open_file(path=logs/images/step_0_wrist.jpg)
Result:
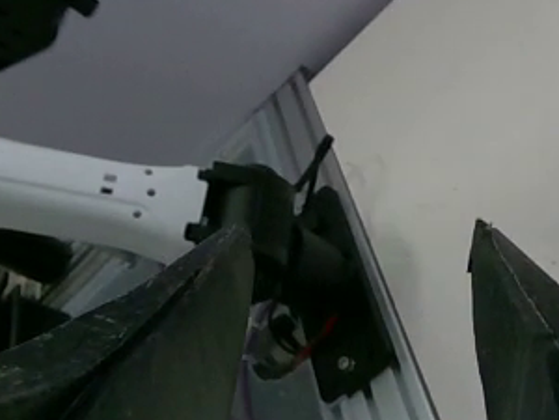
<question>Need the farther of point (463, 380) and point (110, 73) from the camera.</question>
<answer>Point (110, 73)</answer>
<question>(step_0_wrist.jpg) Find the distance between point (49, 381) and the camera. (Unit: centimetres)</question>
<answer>7.5 centimeters</answer>
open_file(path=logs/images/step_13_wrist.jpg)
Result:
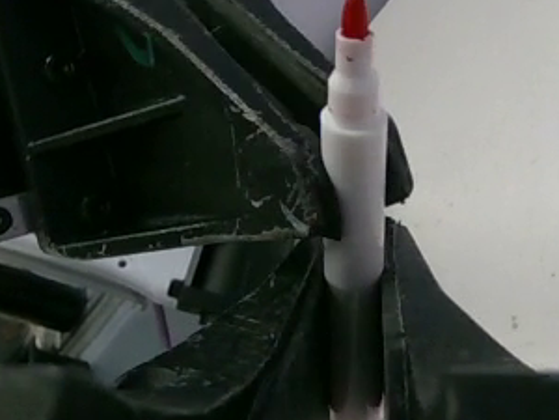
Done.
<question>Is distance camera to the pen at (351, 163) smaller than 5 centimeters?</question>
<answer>No</answer>
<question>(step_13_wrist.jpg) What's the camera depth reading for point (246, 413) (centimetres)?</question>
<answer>6.8 centimeters</answer>
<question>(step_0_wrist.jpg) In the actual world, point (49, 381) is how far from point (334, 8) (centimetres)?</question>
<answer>75.4 centimeters</answer>
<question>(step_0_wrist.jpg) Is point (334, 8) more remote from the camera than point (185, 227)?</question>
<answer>Yes</answer>
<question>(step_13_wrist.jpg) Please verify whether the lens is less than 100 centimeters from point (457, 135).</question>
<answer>Yes</answer>
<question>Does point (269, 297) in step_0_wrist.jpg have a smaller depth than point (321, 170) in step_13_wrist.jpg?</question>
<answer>No</answer>
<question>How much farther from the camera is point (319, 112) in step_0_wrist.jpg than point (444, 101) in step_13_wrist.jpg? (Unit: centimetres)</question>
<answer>15.7 centimeters</answer>
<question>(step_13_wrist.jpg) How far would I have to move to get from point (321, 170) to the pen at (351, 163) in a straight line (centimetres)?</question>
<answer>0.5 centimeters</answer>
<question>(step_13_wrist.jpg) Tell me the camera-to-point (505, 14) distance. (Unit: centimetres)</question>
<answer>58.8 centimeters</answer>
